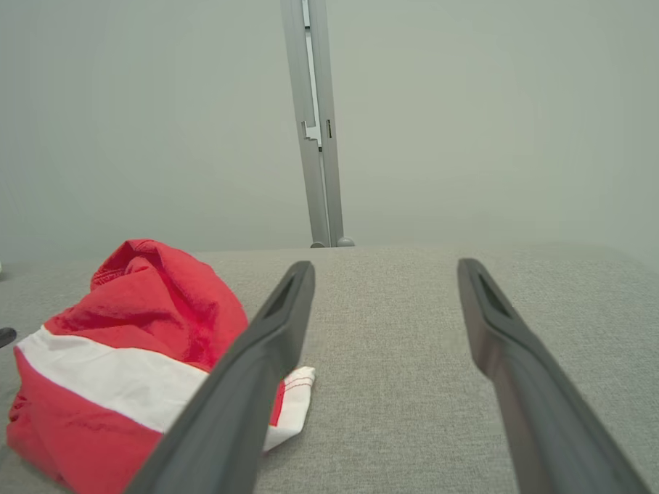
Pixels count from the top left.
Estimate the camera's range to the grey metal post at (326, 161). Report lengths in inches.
26.1 in
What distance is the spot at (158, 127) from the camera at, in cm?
67.9 cm
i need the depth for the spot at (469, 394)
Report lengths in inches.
9.7 in
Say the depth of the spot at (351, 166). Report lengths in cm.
66.5 cm
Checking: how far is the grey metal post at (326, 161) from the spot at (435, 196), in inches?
8.5 in
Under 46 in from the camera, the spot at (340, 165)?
Yes
